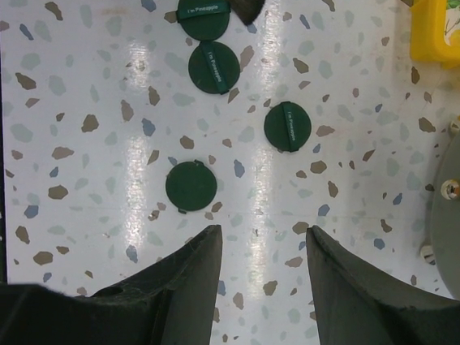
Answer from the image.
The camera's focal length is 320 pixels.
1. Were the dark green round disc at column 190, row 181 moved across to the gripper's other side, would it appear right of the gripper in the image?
yes
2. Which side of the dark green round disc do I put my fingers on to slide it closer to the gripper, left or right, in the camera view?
left
